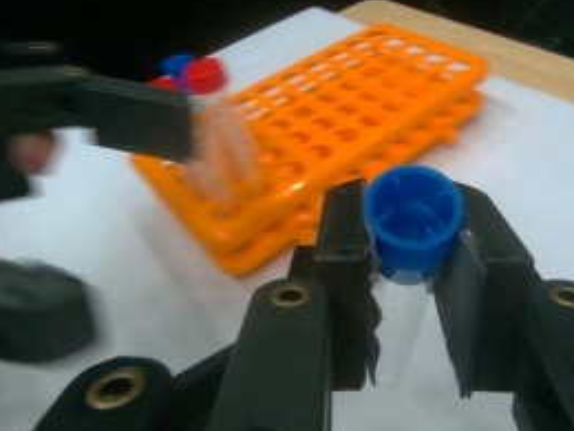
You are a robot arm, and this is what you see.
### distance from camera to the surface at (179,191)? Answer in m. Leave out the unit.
0.299

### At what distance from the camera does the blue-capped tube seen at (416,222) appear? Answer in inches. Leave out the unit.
3.5

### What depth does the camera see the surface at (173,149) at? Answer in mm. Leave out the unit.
181

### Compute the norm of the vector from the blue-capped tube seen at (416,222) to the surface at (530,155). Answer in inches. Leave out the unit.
11.0

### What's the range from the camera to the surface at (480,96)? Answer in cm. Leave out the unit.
35.1

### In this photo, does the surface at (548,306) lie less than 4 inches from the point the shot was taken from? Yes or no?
Yes.

